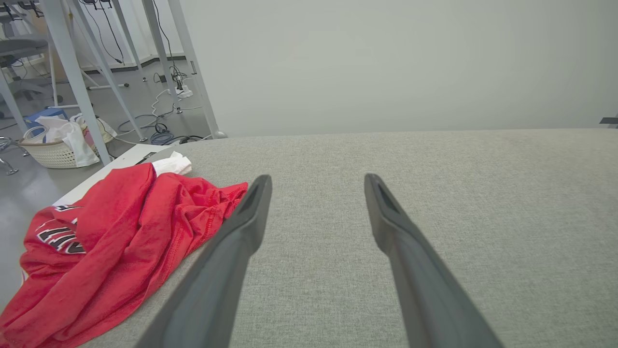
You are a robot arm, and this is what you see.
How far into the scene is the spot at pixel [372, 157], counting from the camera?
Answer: 0.376 m
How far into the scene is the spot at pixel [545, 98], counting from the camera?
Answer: 0.602 m
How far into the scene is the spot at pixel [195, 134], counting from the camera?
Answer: 1.324 m
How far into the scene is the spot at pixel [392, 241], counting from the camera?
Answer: 0.075 m
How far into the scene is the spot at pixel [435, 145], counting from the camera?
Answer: 0.402 m
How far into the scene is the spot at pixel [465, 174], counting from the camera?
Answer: 0.328 m
